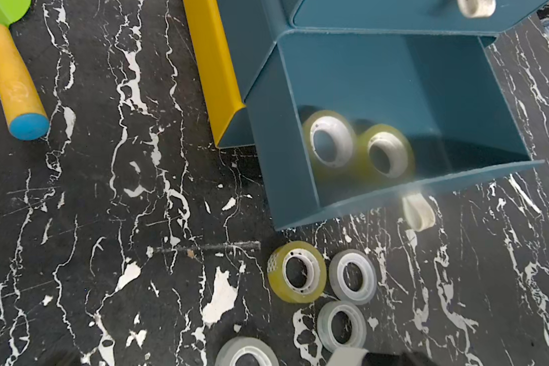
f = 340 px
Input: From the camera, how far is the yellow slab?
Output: 0.266 m
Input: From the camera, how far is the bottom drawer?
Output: 0.306 m
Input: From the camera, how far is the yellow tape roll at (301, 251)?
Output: 0.292 m
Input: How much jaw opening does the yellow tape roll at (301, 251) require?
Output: 0.052 m
